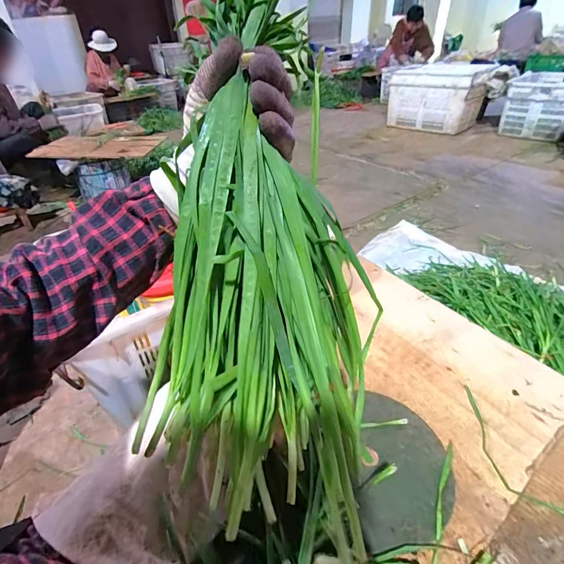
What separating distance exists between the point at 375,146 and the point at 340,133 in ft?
1.319

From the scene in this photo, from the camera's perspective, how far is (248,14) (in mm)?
250

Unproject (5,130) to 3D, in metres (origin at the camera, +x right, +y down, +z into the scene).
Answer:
(-1.436, -0.787, 1.593)

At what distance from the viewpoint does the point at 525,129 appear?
2064 mm

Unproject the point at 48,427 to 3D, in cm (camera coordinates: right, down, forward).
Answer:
(-56.3, 34.7, 77.3)

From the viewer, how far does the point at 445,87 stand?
212.9cm

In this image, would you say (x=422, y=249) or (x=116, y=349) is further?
(x=422, y=249)

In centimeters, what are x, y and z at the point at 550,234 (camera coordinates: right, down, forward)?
(97.9, -18.3, 130.7)

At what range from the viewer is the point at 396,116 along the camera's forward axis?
7.805 ft

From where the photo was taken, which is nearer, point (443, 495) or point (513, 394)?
point (443, 495)

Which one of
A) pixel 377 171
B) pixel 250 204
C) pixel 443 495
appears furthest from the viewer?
pixel 377 171

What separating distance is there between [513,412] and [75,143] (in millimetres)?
1887

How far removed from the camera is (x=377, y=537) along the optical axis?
0.415 meters

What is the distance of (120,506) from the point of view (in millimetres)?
355

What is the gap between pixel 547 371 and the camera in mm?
594

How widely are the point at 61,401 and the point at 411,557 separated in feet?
2.699

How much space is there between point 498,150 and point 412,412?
2.019 meters

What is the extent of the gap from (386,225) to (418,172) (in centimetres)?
60.3

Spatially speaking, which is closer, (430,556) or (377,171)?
(430,556)

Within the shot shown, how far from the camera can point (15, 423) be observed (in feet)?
2.530

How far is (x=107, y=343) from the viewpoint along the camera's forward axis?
0.559 metres

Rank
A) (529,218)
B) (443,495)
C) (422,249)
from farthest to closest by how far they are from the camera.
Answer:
(529,218), (422,249), (443,495)

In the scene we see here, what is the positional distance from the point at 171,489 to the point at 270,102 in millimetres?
406
